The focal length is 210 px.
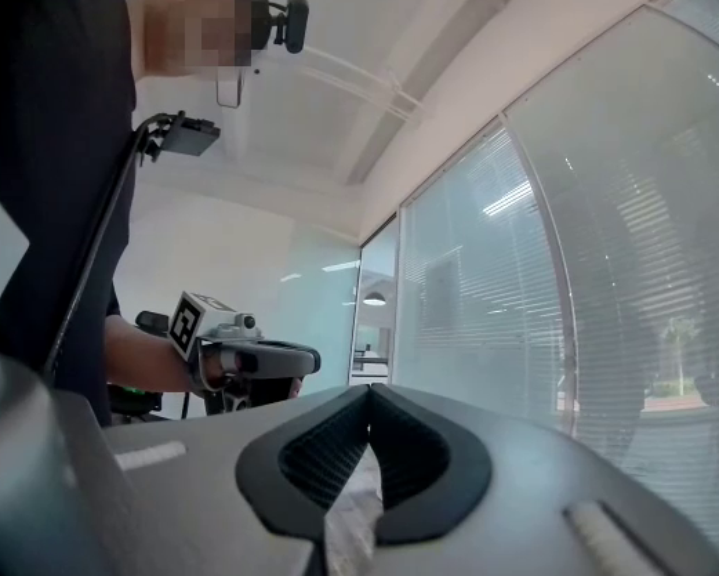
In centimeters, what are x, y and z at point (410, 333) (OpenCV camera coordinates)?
(31.9, 28.8, 127.4)

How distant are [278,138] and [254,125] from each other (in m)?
0.328

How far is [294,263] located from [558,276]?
6.714 feet

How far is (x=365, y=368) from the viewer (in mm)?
2146

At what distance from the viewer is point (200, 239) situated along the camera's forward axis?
1.763 metres

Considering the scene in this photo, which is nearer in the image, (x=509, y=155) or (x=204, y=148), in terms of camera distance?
(x=204, y=148)

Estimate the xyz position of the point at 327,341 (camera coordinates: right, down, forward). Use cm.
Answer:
(-32.1, 54.1, 206.4)

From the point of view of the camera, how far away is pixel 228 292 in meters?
1.784

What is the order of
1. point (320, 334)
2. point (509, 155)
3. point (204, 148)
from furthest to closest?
point (320, 334) > point (509, 155) > point (204, 148)

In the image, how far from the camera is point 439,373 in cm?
98.6

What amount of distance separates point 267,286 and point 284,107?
6.327 ft

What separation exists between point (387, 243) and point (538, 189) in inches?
58.62

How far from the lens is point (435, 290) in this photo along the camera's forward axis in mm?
1143

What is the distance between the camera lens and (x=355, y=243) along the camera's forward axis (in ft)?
7.965

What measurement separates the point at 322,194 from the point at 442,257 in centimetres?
199.7

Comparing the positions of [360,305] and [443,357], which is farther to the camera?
[360,305]

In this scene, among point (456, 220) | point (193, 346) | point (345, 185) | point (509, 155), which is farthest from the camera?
point (345, 185)

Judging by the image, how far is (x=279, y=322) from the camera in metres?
1.914

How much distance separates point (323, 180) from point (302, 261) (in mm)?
1269

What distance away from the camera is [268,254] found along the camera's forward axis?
6.522 feet

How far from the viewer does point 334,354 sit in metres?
2.068

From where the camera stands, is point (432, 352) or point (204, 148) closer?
point (204, 148)

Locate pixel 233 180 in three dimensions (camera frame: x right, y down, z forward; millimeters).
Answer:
(-1514, -1267, 2127)
